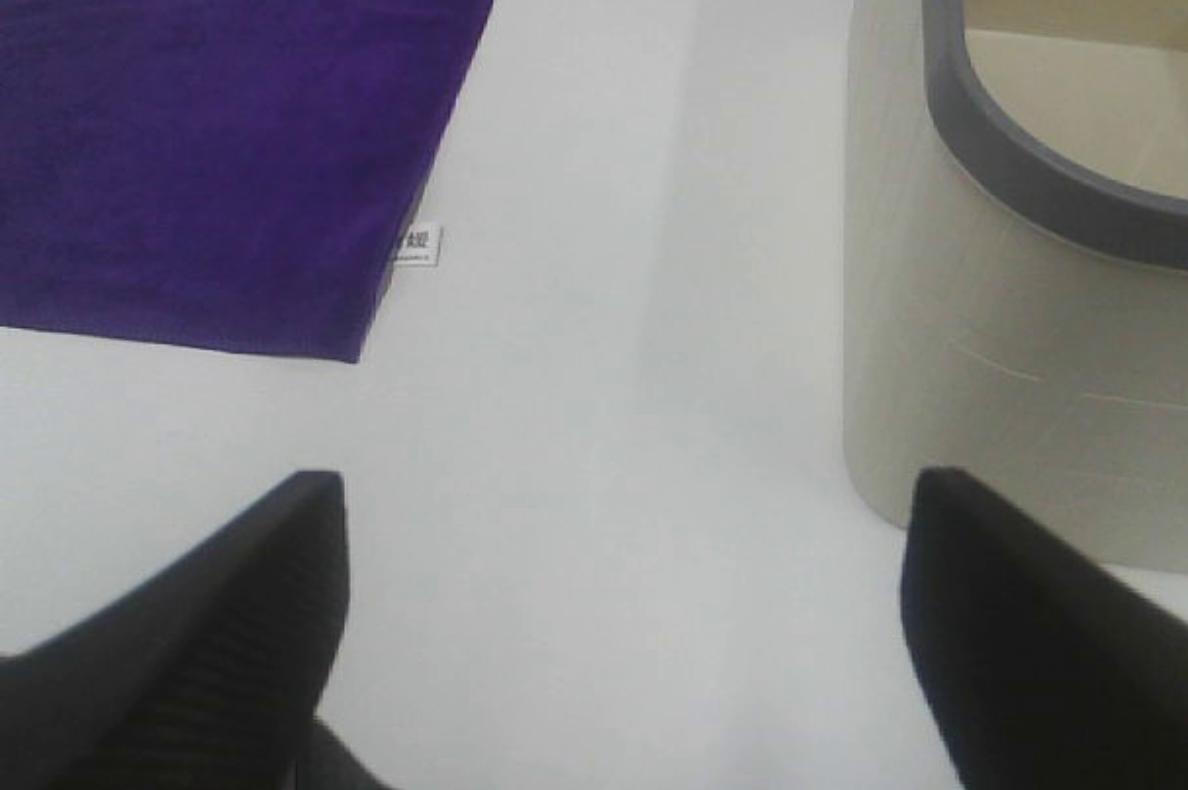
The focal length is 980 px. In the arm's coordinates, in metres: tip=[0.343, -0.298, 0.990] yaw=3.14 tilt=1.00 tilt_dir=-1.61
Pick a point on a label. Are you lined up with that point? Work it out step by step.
Label: at (413, 243)
Where the gripper would land if lowered vertically: below the image
Gap right in the image ≈ -0.079 m
Gap up in the image ≈ 0.253 m
Image right, in the arm's axes = (cos(yaw), sin(yaw)) = (cos(3.14), sin(3.14)) = (-1.000, 0.002)
Image up, in the arm's axes = (-sin(yaw), cos(yaw)) = (-0.002, -1.000)
Move = gap right × image right + gap up × image up = -0.079 × (-1.000, 0.002) + 0.253 × (-0.002, -1.000) = (0.078, -0.253) m
Target = tip + move = (0.343, -0.298) + (0.078, -0.253) = (0.421, -0.551) m
Length of the move = √(0.078² + (-0.253)²) = 0.265 m
Lined up (within 0.02 m)? 0.265 ≥ 0.02, so no
